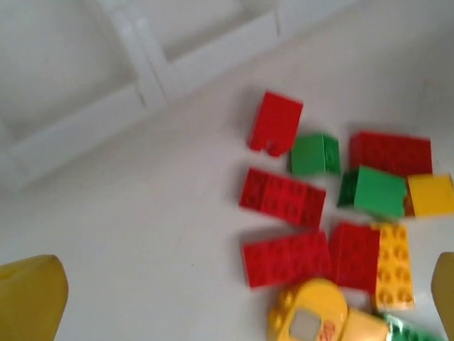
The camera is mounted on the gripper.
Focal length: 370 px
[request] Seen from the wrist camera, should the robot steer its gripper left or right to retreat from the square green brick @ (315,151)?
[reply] left
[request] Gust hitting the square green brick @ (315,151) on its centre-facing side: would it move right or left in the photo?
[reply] right
